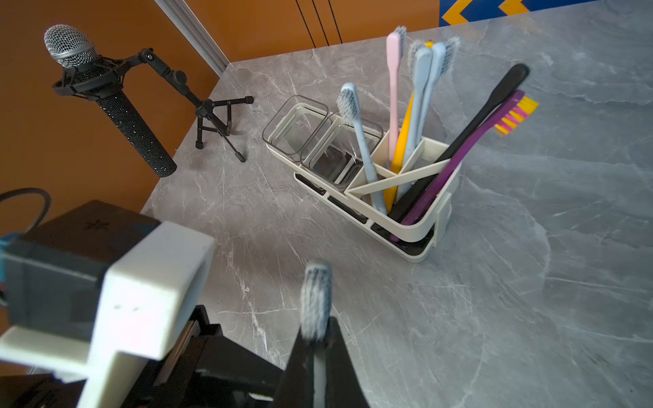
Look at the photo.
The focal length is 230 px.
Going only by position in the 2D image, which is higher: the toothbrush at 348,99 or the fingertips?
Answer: The toothbrush at 348,99 is higher in the 2D image.
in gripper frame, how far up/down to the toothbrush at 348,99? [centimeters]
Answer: For the arm to point straight at the toothbrush at 348,99, its up/down shift in gripper coordinates is 7.5 centimeters up.
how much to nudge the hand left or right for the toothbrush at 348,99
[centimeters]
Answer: 1.8 centimeters right to line up with the toothbrush at 348,99.
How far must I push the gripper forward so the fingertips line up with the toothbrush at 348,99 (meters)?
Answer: About 0.101 meters.
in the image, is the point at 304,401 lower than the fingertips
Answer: Yes.
